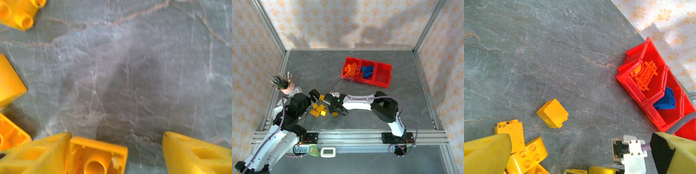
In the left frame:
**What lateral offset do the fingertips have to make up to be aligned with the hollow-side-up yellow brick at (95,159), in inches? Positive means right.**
-0.5

